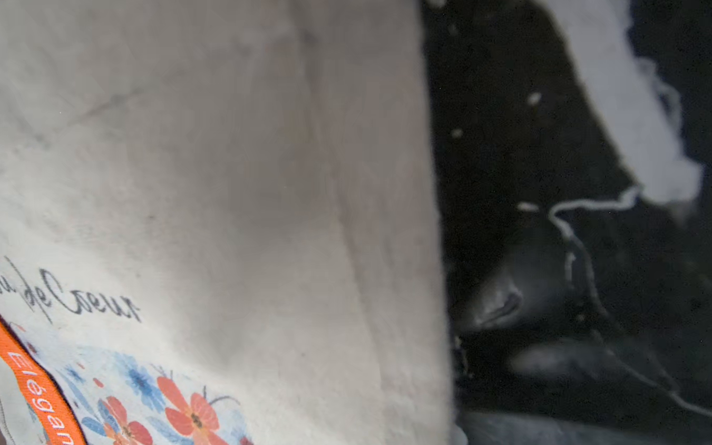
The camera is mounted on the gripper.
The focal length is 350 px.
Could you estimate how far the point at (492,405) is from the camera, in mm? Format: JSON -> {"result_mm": 98}
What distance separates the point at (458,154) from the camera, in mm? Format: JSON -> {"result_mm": 77}
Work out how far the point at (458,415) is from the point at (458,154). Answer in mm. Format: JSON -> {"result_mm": 70}
